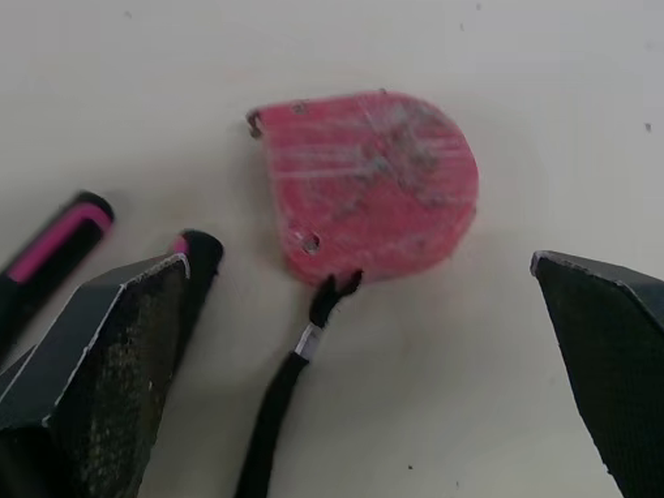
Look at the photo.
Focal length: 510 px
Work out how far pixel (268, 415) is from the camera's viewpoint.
11.8 centimetres
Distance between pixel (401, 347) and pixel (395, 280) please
1.9 centimetres
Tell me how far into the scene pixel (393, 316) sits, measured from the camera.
13.4 centimetres
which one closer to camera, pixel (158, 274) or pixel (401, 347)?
Pixel (158, 274)
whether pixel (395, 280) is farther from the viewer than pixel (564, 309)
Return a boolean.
True
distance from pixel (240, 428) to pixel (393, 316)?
4.7 centimetres
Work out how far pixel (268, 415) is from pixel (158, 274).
5.0 centimetres
